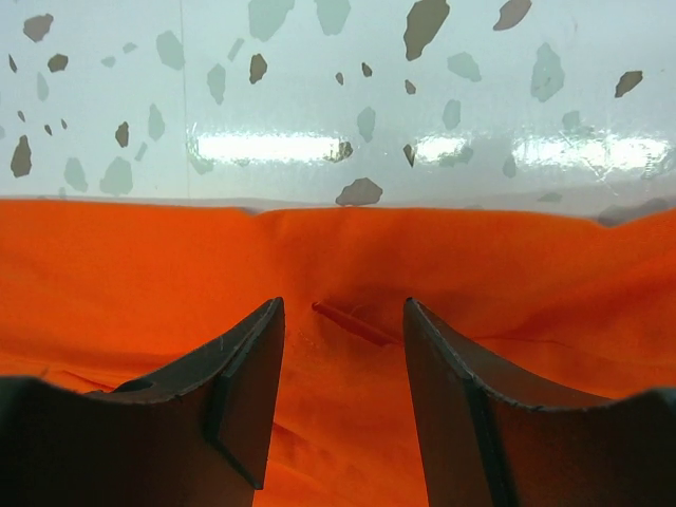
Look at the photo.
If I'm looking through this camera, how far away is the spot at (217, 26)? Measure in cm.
18.5 centimetres

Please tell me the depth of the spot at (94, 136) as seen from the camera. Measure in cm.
21.6 centimetres

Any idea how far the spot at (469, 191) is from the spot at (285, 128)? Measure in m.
0.085 metres

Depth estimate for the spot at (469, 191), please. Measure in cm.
16.9 centimetres

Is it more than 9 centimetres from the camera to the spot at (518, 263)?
Yes

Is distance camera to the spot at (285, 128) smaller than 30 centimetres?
Yes

